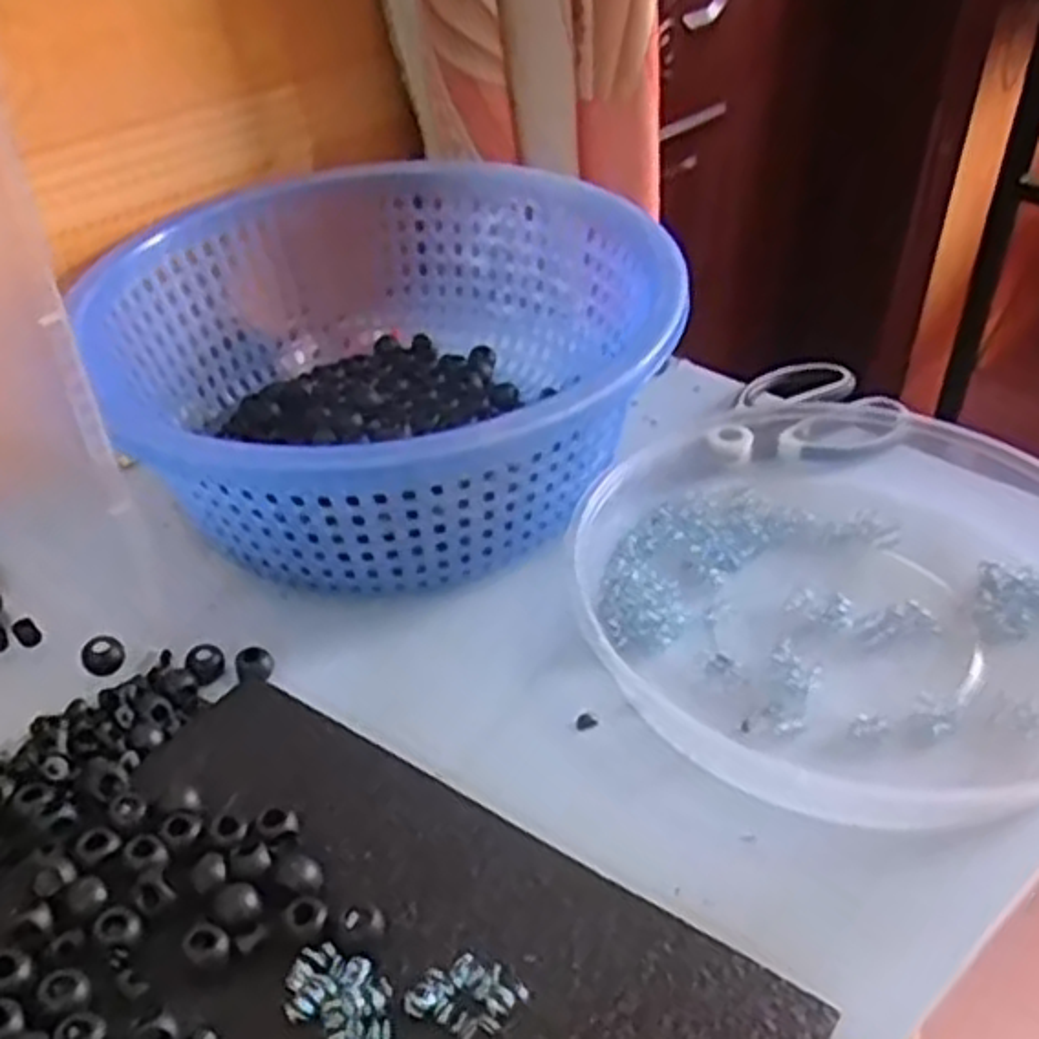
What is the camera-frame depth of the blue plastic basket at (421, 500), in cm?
51.9
